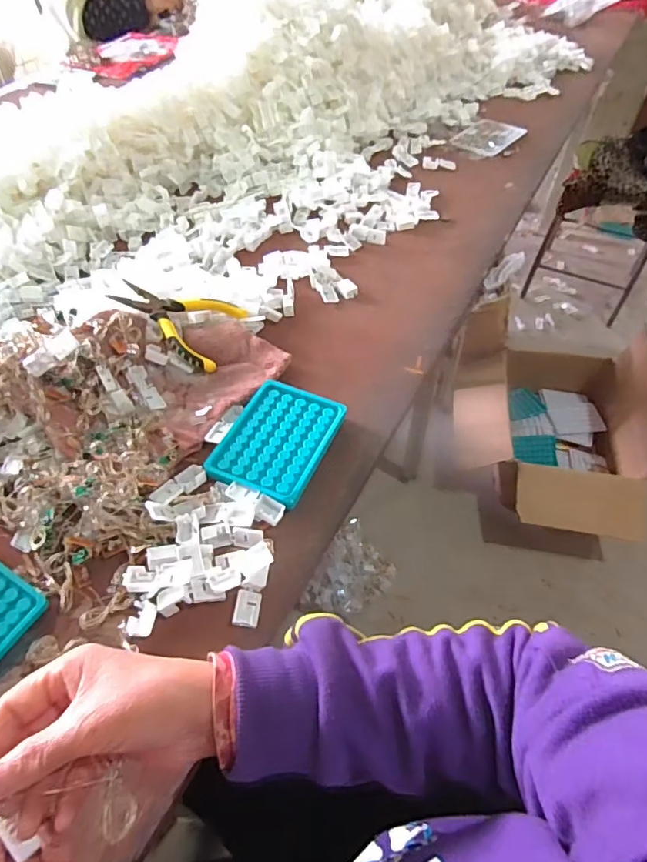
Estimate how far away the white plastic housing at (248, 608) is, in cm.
41.6
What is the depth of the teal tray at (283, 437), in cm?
51.7
